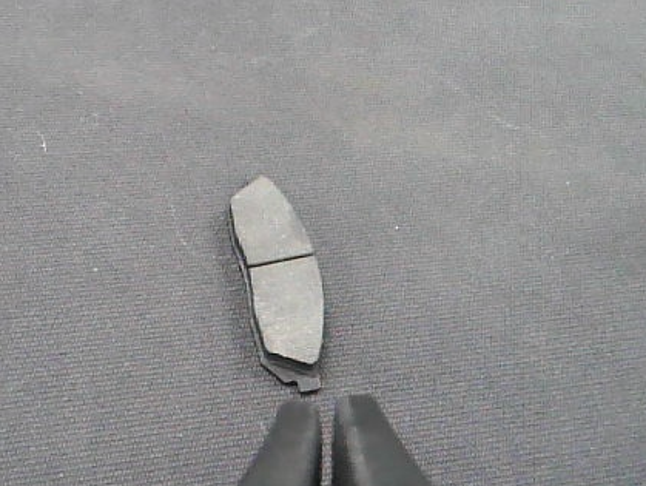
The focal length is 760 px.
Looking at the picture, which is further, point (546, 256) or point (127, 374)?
point (546, 256)

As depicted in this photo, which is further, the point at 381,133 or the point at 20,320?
the point at 381,133

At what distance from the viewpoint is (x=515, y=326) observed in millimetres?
365

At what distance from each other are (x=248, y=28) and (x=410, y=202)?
0.484 feet

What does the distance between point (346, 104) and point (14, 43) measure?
0.183m

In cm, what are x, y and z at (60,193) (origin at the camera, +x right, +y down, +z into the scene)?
(-12.7, -2.4, 37.2)

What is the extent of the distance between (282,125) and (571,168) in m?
0.160

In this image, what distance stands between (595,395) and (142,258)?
21.9 centimetres

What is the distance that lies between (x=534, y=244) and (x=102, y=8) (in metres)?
0.276

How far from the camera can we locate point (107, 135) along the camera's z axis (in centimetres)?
39.5

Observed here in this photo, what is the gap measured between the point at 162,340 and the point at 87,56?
17.8cm

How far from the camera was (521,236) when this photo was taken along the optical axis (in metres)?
0.394

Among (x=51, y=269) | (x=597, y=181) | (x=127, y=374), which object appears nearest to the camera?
(x=127, y=374)

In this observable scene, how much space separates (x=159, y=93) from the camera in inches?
16.33

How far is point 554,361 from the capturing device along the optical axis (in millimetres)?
357

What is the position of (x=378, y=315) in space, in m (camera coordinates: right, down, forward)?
(0.026, 0.034, 0.359)

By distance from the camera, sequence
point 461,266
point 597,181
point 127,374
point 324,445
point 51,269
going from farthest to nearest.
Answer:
point 597,181
point 461,266
point 51,269
point 127,374
point 324,445

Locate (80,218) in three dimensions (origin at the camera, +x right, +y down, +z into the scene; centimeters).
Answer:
(-11.5, -1.2, 36.6)

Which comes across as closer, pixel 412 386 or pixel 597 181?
pixel 412 386

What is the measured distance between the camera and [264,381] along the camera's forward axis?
334 millimetres

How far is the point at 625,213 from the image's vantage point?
410 mm

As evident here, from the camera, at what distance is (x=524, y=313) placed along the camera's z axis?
1.210 feet

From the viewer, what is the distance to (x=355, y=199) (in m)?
0.394
